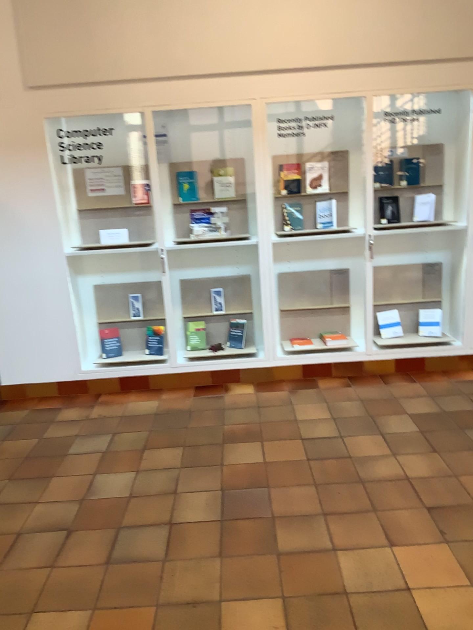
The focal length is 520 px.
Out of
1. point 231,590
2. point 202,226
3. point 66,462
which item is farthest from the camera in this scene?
point 202,226

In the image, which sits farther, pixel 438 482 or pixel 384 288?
pixel 384 288

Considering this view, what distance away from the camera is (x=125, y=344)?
4.52 metres

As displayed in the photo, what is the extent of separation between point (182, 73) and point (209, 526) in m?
2.94

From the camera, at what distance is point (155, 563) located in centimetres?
227

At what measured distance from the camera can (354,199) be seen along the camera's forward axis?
429 cm

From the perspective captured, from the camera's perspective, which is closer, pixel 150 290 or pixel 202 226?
pixel 202 226

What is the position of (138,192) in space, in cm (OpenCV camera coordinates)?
(-79, -94, 423)

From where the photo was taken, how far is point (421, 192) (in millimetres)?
4219

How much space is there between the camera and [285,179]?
4.22 m

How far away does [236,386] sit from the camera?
4176mm

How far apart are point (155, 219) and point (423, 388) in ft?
8.09

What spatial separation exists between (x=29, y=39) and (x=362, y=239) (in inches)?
114

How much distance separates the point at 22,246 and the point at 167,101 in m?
1.54

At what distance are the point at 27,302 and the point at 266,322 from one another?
6.17ft

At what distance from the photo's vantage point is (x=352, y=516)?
2494 mm

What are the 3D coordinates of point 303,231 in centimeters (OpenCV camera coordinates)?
(56, -63, 430)

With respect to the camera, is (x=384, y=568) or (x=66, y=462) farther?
(x=66, y=462)

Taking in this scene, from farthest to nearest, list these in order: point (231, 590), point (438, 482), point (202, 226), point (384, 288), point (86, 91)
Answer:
1. point (384, 288)
2. point (202, 226)
3. point (86, 91)
4. point (438, 482)
5. point (231, 590)

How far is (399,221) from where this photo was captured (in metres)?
4.27

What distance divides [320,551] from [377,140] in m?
3.16

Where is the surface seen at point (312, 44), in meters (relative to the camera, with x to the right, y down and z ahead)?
(0.54, -1.83, 3.64)

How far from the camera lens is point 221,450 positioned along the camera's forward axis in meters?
3.20
